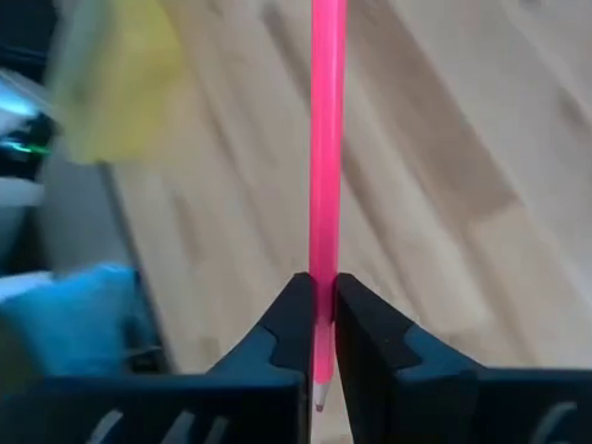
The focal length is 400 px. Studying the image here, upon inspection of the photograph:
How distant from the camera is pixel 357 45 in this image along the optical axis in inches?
10.48

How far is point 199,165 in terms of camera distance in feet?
1.304

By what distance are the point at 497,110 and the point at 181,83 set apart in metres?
0.308

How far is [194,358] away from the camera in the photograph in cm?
42.7

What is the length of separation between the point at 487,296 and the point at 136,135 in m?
0.398

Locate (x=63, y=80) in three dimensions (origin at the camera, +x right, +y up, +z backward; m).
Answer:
(-0.289, 0.175, -0.488)

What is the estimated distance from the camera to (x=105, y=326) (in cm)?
46.7

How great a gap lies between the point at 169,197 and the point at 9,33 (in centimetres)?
32.0

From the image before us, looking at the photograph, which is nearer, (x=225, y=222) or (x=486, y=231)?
(x=486, y=231)

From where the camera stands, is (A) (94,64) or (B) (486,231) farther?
(A) (94,64)

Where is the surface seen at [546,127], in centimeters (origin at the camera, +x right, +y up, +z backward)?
(12.3, 4.6, -19.8)

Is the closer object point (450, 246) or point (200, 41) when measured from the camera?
point (450, 246)

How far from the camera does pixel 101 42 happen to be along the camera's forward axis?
45.0cm

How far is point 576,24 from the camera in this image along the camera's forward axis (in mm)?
187

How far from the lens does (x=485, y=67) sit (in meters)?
0.214

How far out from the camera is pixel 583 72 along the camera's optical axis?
0.611 feet

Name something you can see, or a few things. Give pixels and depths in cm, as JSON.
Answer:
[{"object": "pink pencil", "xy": [327, 148], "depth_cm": 9.5}]

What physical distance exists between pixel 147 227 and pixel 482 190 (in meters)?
0.381
